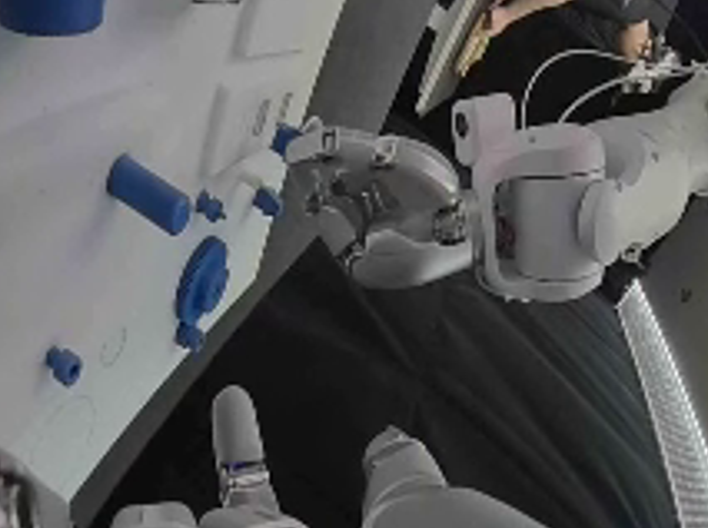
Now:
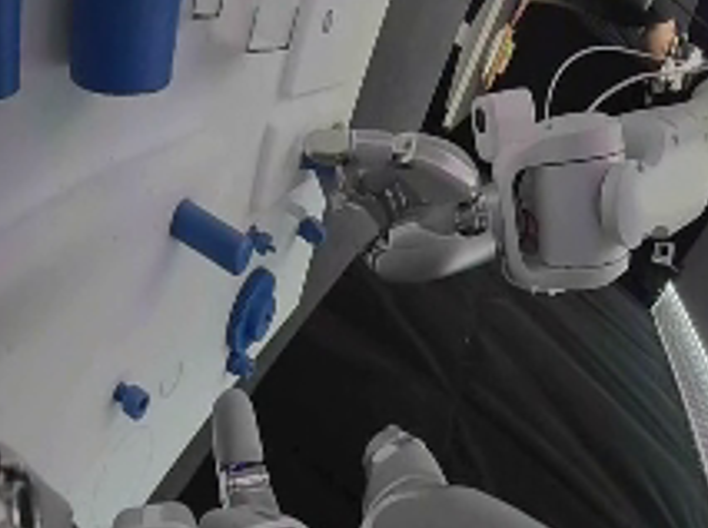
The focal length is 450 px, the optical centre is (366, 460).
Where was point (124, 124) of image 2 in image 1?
[57, 72]
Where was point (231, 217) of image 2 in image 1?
[176, 178]
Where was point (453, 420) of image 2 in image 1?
[414, 405]
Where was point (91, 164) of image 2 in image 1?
[22, 113]
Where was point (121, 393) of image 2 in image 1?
[52, 358]
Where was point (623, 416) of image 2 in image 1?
[585, 409]
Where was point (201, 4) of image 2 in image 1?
out of view
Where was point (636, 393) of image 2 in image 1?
[599, 386]
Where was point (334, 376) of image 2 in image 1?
[294, 357]
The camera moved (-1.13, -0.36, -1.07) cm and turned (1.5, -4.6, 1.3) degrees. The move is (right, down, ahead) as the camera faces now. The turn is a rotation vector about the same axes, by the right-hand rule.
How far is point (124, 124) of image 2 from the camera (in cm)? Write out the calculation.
In image 1: (57, 72)
Lens distortion: too large to triangulate
Depth ~ 13.9 cm
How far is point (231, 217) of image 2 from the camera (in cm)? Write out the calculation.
In image 1: (176, 178)
Lens distortion: too large to triangulate
Depth ~ 25.9 cm
